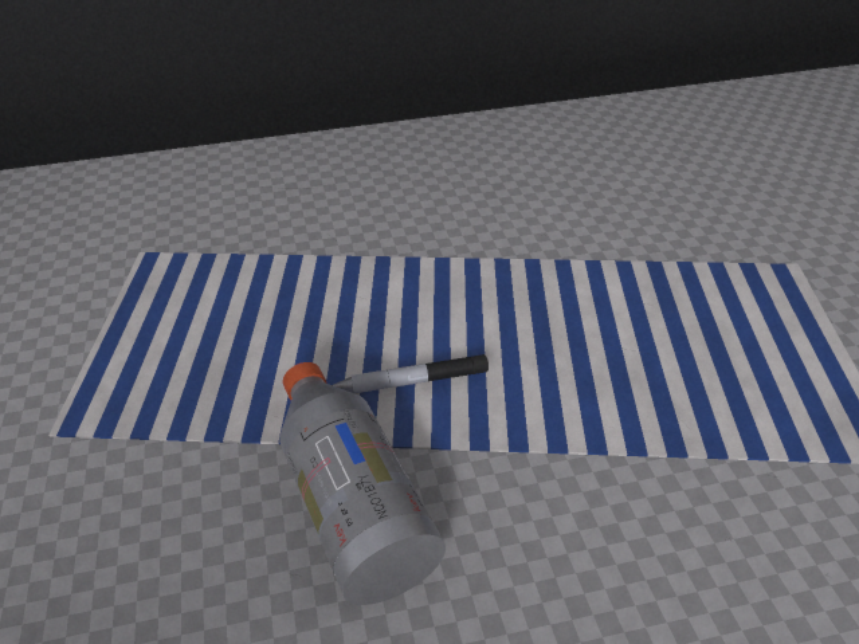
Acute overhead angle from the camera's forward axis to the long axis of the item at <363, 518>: 27°
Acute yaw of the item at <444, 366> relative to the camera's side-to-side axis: 13°
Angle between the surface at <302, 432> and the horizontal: 38°
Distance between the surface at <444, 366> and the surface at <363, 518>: 18.2 centimeters
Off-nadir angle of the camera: 46°
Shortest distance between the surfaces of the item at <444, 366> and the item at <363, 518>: 1.7 centimeters
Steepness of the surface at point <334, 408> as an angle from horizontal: 8°
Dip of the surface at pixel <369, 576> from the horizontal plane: 90°
